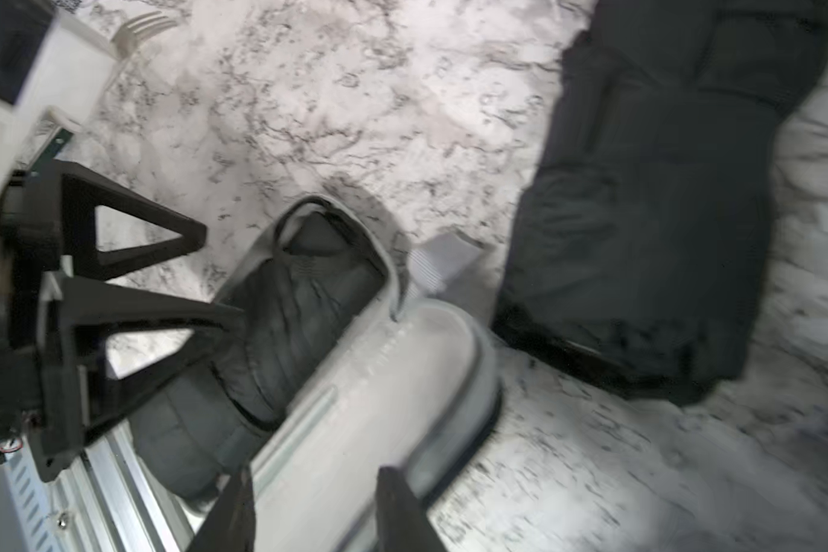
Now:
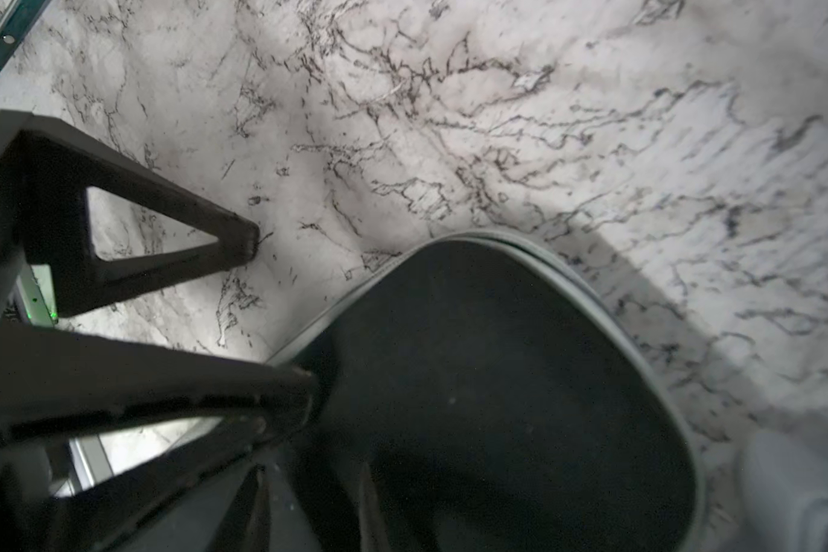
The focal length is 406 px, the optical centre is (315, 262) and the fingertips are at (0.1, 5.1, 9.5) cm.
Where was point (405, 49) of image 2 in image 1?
[297, 128]
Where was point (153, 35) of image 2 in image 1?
[159, 131]
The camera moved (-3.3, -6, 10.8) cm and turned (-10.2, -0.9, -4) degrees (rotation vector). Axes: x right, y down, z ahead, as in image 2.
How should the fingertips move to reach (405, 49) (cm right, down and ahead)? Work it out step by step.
Same point in image 1: (297, 128)
Lens distortion: small
Corrected for the turn = (297, 128) rotated by (10.2, 0.9, 4) degrees = (315, 41)
Parallax in x = 315 - 405 = -90 px
Pixels from centre = 315 - 315 = 0 px
Depth = (focal length * move right - pixels from centre * move ahead) / parallax = (406 * (-3.3) - 0 * 10.8) / (-90) = (-1339.8 - 0) / (-90) = -1339.8 / (-90) = 14.9 cm
Right of the camera ~ 3.3 cm
Down from the camera ~ -7.3 cm
From the fingertips = (right, down, depth) - fingertips = (3.3, -7.3, 14.9) - (0.1, 5.1, 9.5) = (3.2, -12.4, 5.4) cm
Between the fingers? no
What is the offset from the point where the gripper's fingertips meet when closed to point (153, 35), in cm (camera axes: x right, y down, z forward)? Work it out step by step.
Same point in image 1: (159, 131)
Lens distortion: small, but non-square pixels can throw off triangulation
Depth by eye ~ 20.7 cm
Right of the camera ~ -8.2 cm
Down from the camera ~ -10.8 cm
From the fingertips = (right, down, depth) - fingertips = (-8.2, -10.8, 20.7) - (0.1, 5.1, 9.5) = (-8.3, -15.9, 11.2) cm
Between the fingers? no
